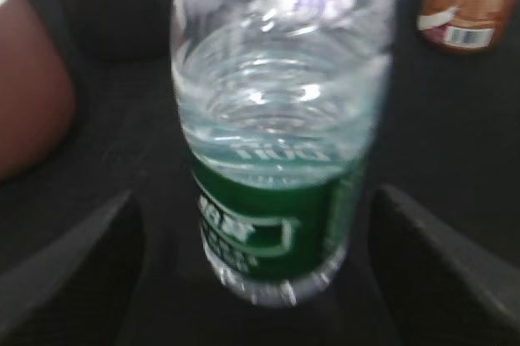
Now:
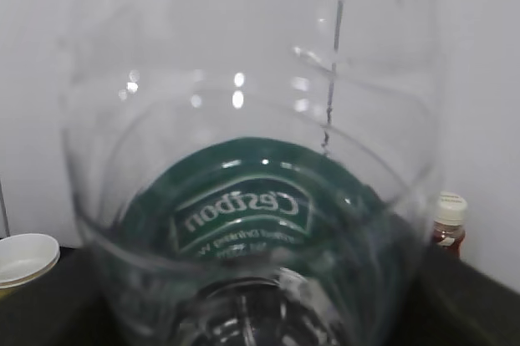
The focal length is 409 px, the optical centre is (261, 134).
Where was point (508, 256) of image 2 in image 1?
out of view
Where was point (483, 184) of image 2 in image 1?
out of view
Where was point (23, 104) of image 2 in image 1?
out of view
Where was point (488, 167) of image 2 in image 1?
out of view
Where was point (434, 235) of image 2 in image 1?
out of view
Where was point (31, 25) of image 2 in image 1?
out of view
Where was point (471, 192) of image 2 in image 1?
out of view
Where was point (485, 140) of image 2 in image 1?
out of view
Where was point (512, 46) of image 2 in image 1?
out of view
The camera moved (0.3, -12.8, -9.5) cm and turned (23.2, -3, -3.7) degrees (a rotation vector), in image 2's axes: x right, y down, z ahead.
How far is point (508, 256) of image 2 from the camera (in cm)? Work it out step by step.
In image 1: out of view, so can't triangulate
Depth by eye ≈ 39.9 cm
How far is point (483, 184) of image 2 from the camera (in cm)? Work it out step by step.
In image 1: out of view, so can't triangulate
Depth by eye ≈ 38.3 cm
